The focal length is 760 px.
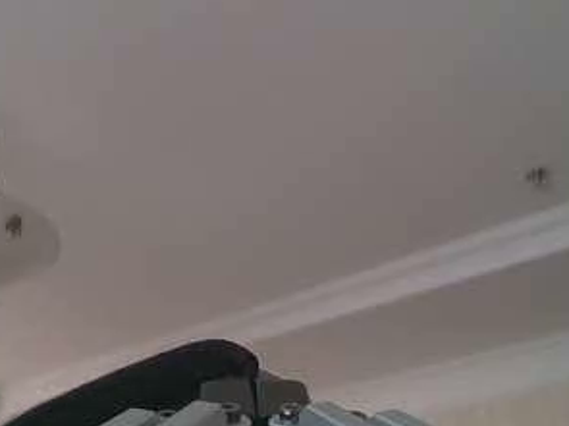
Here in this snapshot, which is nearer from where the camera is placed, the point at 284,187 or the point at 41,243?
the point at 41,243

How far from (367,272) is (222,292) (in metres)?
0.618

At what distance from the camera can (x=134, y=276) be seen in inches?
120.24

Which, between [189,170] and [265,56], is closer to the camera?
[265,56]

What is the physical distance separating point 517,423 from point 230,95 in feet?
7.784

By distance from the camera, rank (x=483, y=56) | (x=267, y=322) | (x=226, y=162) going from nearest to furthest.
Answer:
(x=483, y=56), (x=226, y=162), (x=267, y=322)

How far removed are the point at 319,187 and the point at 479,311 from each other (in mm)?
1137

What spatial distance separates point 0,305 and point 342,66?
1960mm

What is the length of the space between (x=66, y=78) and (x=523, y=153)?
1.452 m

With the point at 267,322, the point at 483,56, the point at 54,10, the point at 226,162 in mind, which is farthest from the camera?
the point at 267,322

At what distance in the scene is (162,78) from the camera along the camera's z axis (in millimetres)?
2034

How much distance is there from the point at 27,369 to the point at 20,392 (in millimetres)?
300

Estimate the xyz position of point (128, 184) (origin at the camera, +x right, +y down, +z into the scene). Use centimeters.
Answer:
(-51.7, -9.5, 246.4)

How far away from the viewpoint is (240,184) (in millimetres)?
2523

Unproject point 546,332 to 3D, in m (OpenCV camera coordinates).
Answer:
(1.204, 0.555, 3.609)

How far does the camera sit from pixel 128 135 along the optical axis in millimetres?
2244

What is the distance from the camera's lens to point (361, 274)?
3.193 metres

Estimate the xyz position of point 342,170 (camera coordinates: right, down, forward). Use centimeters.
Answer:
(18.4, -13.8, 250.5)

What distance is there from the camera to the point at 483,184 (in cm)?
265.2

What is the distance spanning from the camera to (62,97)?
2.058 m

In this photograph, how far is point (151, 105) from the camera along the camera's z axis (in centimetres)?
212.8

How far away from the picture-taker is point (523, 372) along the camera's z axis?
3721 millimetres

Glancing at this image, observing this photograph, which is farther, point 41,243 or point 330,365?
point 330,365
